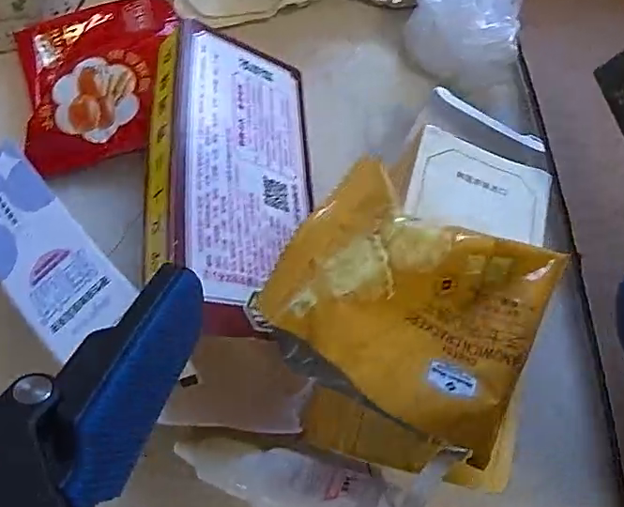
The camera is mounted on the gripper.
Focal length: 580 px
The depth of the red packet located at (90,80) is twenty-two centimetres.
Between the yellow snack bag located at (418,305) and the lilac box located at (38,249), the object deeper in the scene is the lilac box.
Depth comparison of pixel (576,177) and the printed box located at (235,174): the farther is pixel (576,177).
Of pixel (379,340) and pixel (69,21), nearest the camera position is pixel (379,340).
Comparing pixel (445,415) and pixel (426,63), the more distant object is pixel (426,63).
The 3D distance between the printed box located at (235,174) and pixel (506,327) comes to nine centimetres.
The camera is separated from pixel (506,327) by fourteen centimetres.
